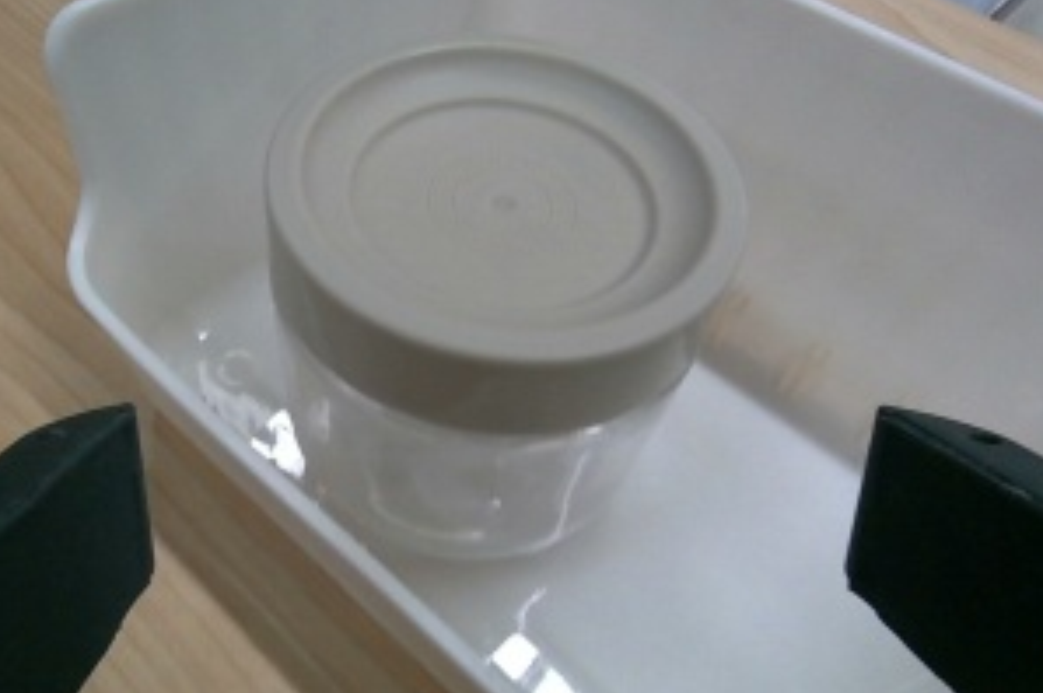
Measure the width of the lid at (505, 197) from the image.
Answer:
About 7.2 cm.
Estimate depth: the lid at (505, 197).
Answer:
About 12.8 cm.
